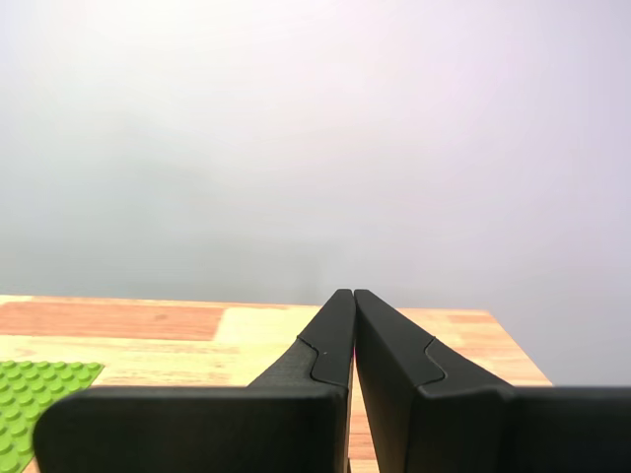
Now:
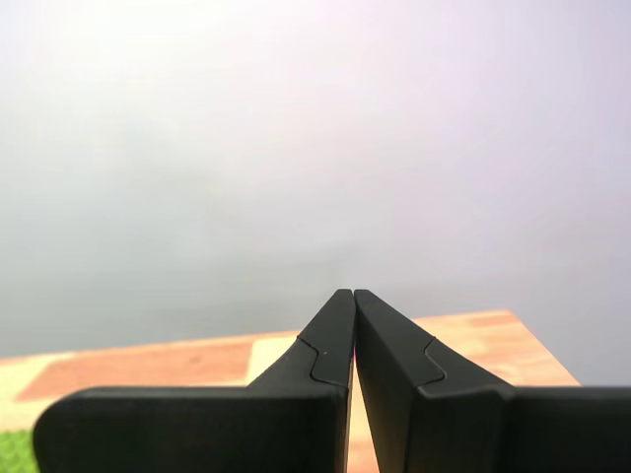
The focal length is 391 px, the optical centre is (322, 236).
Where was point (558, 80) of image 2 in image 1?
[558, 108]
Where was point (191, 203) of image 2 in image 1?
[180, 176]
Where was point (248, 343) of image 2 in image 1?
[220, 309]
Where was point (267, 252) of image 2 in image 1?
[250, 237]
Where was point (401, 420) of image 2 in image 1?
on the gripper
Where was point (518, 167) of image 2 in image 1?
[509, 187]
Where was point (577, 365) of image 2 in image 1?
hidden
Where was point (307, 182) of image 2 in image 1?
[300, 172]
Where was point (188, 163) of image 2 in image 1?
[183, 134]
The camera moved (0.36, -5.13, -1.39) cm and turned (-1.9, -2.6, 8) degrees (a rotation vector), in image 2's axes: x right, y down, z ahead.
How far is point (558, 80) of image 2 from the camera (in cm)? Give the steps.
Same point in image 1: (558, 108)
Lens distortion: small
With the camera's turn undone = (558, 108) rotated by (1.9, 2.6, -8) degrees = (564, 55)
Parallax in y = 55 - 80 = -25 px
Pixels from centre = 55 - 236 = -181 px
Depth = (focal length · move down - pixels from centre · move ahead) / parallax = (391 · (-5.13) - (-181) · (-1.39)) / (-25) = (-2005.83 - 251.59) / (-25) = -2257.42 / (-25) = 90.3 cm
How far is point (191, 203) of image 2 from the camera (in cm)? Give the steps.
Same point in image 1: (180, 176)
Lens distortion: small
With the camera's turn undone = (180, 176) rotated by (1.9, 2.6, -8) degrees = (191, 183)
Parallax in y = 183 - 203 = -20 px
Pixels from centre = 183 - 236 = -53 px
Depth = (focal length · move down - pixels from centre · move ahead) / parallax = (391 · (-5.13) - (-53) · (-1.39)) / (-20) = (-2005.83 - 73.67) / (-20) = -2079.5 / (-20) = 104.0 cm
